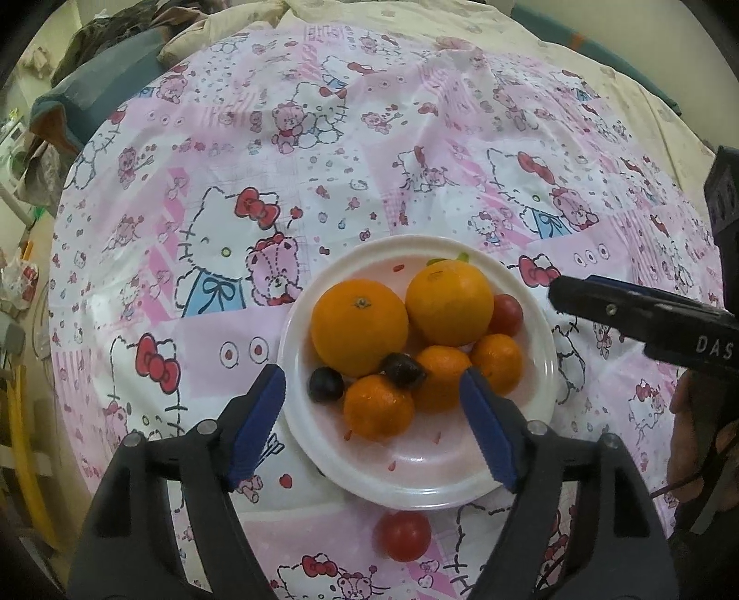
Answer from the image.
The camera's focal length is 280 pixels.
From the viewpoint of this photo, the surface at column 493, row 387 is 16.6 centimeters away.
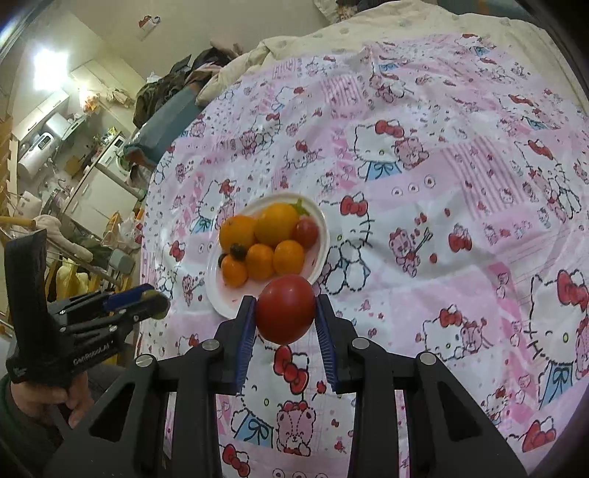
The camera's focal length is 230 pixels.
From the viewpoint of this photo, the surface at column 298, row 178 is 35.7 centimeters away.
